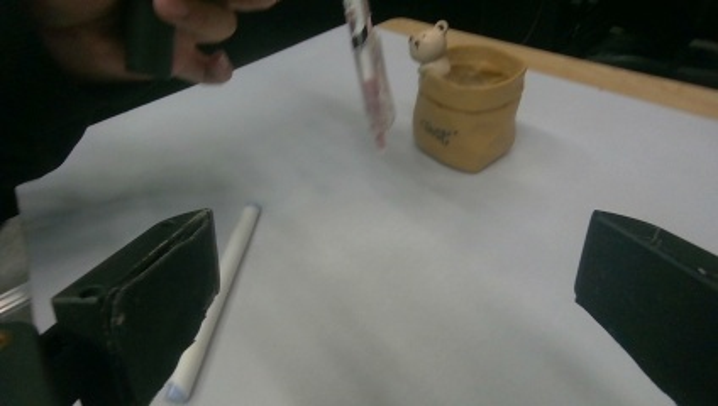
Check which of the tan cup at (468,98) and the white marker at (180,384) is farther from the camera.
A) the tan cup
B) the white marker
A) the tan cup
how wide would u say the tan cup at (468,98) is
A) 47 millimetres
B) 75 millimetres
B) 75 millimetres
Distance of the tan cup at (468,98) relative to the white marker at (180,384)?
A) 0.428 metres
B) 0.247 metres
B) 0.247 metres
